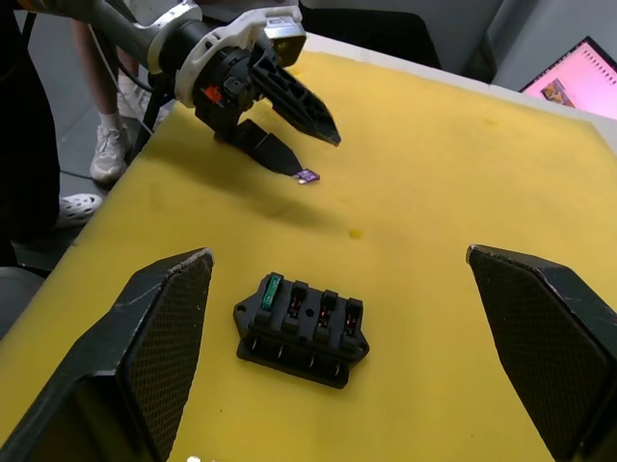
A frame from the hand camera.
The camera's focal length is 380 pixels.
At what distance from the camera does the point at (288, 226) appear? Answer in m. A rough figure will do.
0.29 meters from the camera.

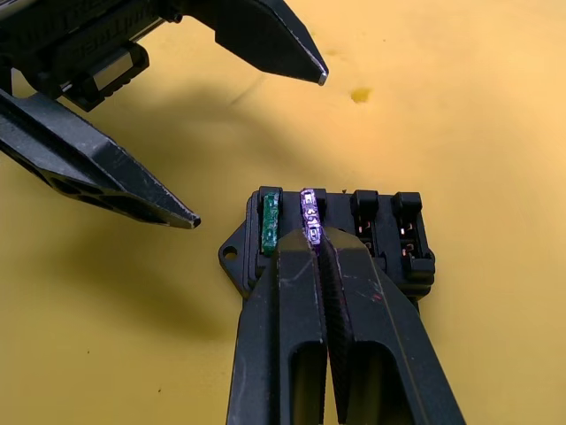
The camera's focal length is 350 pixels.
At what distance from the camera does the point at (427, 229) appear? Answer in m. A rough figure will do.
0.15 meters from the camera.

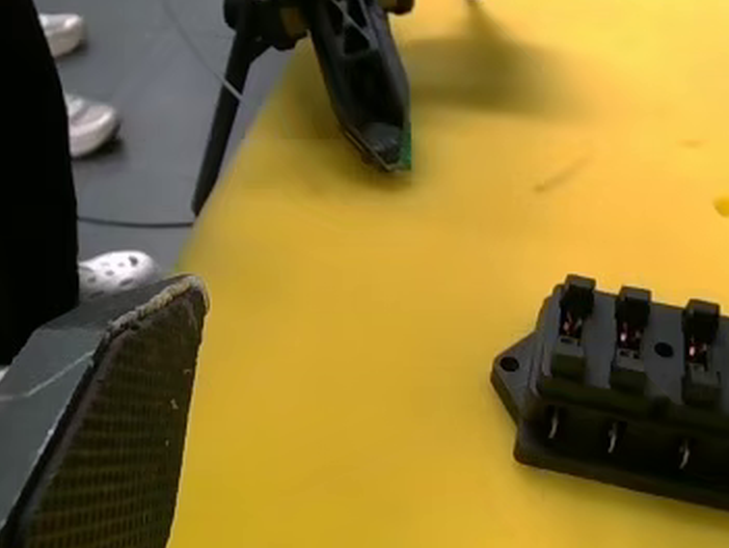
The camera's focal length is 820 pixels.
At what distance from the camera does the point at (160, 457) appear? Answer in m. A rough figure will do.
0.09 meters from the camera.

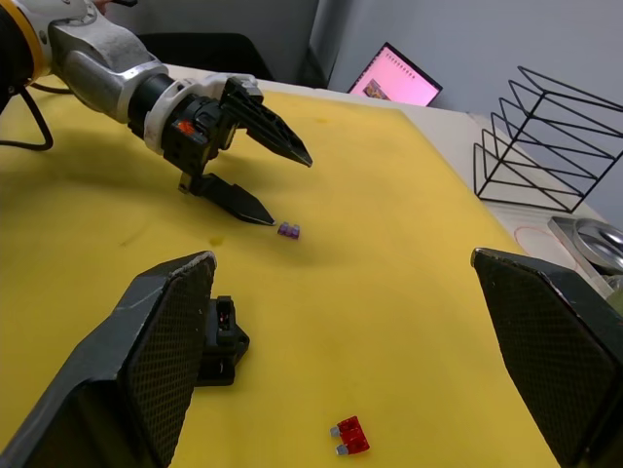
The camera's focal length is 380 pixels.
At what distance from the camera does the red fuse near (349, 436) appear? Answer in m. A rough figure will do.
0.21 meters from the camera.

